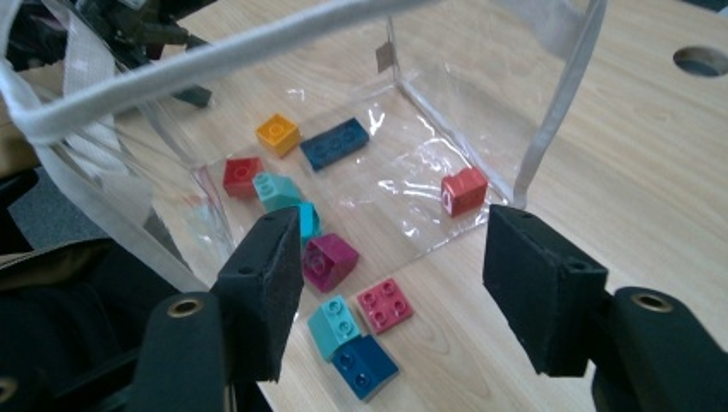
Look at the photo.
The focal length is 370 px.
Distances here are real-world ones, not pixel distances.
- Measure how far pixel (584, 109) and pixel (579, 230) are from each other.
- 13.9 centimetres
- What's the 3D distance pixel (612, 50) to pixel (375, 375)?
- 41.5 centimetres
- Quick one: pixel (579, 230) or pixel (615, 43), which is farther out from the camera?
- pixel (615, 43)
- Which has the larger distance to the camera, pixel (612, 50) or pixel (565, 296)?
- pixel (612, 50)
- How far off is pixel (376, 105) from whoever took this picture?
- 40.0 centimetres
